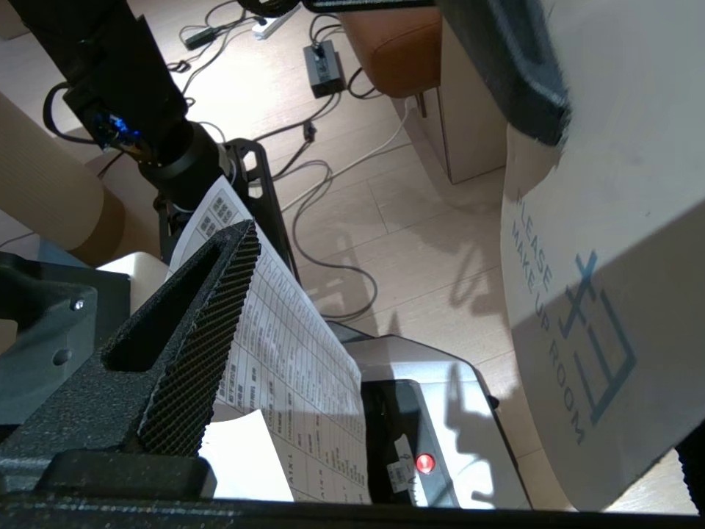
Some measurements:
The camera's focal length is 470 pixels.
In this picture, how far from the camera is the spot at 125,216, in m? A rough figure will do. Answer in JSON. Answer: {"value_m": 1.51}
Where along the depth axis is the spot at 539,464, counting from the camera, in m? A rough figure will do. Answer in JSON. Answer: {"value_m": 0.85}
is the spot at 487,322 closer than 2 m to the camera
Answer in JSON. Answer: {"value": true}
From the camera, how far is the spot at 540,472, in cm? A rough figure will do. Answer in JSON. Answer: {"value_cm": 85}
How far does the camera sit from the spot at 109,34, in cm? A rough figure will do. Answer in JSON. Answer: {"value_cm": 38}
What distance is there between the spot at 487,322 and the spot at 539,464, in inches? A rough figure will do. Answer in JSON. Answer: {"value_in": 12}
